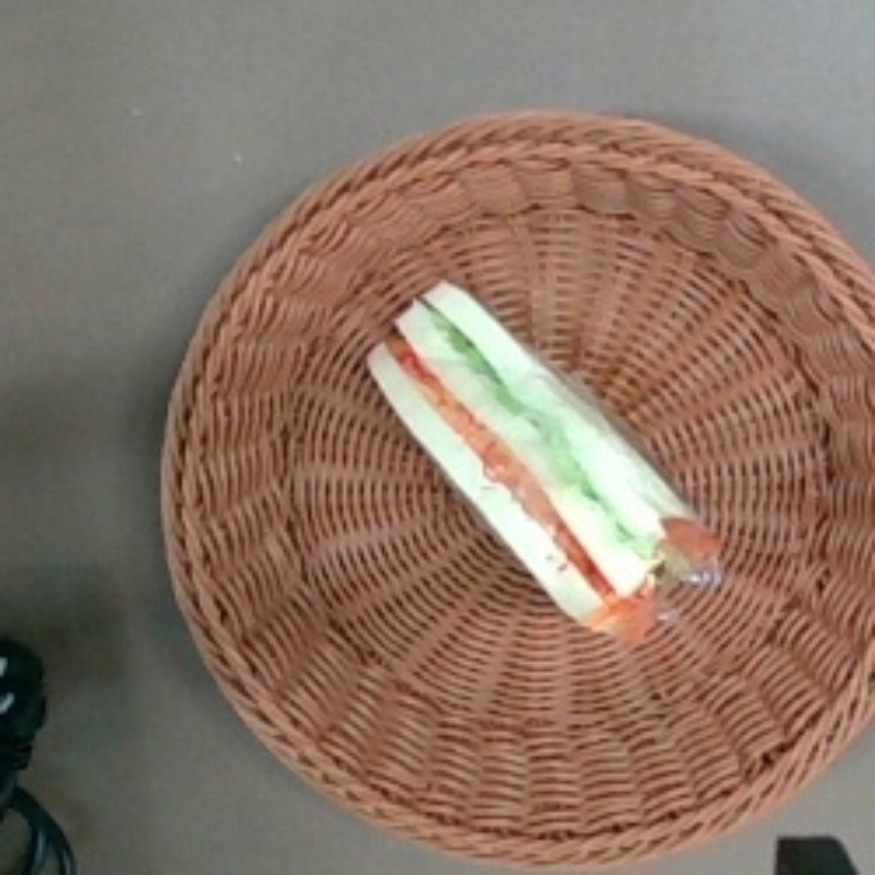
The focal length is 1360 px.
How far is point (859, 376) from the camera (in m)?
0.511
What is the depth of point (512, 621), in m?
0.562
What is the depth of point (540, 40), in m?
0.531
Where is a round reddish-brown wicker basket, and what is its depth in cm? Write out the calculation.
Location: (292, 659)
Endpoints: (554, 113), (554, 866)
Size in pixels = 866 - 113 = 753 px
Real size: about 29.2 cm
Distance from the camera = focal length * real size / size in pixels = 1360 * 29.2 / 753 = 52.7 cm
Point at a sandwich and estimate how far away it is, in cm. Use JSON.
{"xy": [537, 456], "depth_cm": 46.3}
